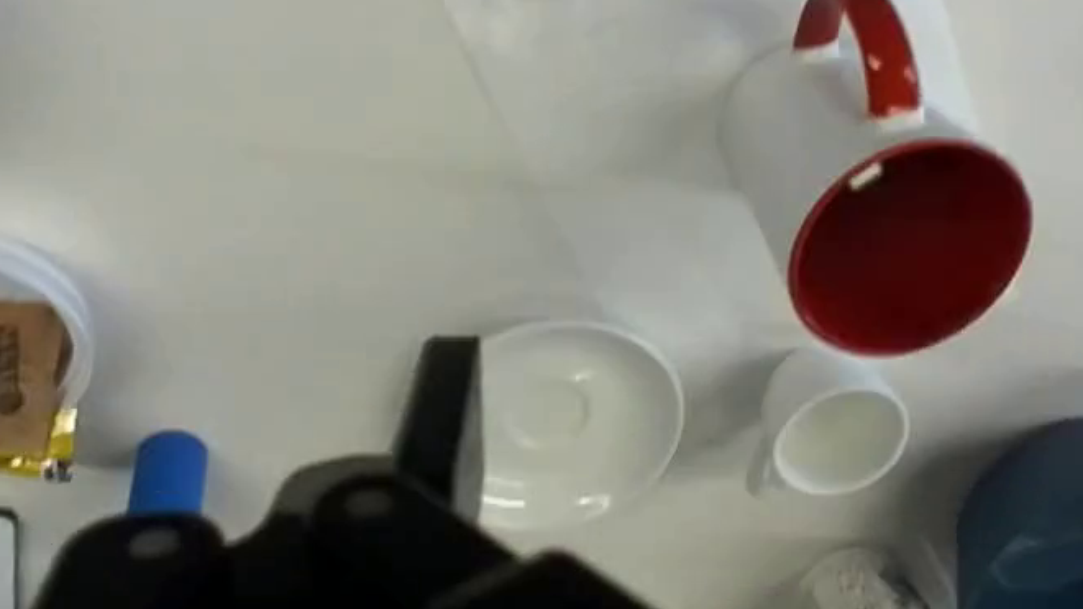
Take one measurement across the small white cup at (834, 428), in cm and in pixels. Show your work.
Physical size ≈ 6.8 cm
Endpoints: (762, 416), (907, 441)
Size in the image = √((907 − 762)² + (441 − 416)²) = 147 px
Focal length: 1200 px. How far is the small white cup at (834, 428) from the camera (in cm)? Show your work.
Distance from the camera = focal length × physical size ÷ size in the image = 1200 × 6.8 ÷ 147 = 55.5 cm
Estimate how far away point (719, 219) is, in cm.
51.1
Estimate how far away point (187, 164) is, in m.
0.457
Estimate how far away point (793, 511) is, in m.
0.613
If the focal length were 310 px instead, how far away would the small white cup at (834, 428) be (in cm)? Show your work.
Distance from the camera = focal length × physical size ÷ size in the image = 310 × 6.8 ÷ 147 = 14.3 cm
